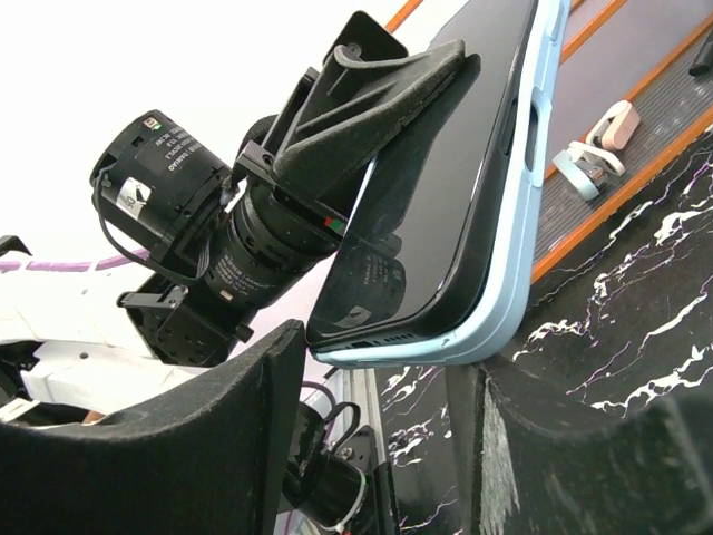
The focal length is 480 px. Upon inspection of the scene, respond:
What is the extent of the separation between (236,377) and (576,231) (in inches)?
17.88

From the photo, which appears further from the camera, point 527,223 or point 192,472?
point 527,223

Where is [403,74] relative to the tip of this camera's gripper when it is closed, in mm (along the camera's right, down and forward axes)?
(12, -89, 26)

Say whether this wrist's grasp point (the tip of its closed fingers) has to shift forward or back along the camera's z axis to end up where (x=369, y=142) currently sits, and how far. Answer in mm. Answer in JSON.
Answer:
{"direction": "forward", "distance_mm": 20}

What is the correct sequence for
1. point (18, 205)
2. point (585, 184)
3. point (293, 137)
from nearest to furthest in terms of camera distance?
1. point (293, 137)
2. point (585, 184)
3. point (18, 205)

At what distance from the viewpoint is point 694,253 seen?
0.36 meters

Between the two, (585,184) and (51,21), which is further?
(51,21)

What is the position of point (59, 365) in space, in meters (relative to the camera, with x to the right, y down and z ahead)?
(-0.256, 0.085, 0.438)

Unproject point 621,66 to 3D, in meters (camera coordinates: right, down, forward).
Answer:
(0.359, -0.273, 0.624)

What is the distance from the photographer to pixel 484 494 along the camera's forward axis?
82mm

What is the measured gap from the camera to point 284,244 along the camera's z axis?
24.7 cm

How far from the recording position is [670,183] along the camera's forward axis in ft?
1.46

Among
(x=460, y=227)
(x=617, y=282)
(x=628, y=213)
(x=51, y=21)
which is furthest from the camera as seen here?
(x=51, y=21)

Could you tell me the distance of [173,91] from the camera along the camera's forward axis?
2.060 ft

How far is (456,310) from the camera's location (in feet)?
0.31

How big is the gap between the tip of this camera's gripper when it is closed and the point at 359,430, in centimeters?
46.2

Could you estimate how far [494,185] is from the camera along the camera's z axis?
0.10 metres

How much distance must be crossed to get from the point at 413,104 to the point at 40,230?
689mm

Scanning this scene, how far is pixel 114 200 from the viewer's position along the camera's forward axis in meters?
0.27

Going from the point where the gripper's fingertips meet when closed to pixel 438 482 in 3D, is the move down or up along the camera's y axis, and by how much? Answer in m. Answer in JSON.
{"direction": "down", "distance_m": 0.170}

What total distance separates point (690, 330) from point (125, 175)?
0.37 metres

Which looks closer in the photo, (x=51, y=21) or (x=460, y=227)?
(x=460, y=227)

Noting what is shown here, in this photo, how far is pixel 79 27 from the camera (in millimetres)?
603

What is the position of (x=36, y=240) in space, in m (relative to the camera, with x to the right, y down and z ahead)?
(-0.432, -0.037, 0.689)

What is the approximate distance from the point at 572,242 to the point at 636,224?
2.42 inches

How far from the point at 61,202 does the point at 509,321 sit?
722mm

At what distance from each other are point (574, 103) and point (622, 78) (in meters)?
0.07
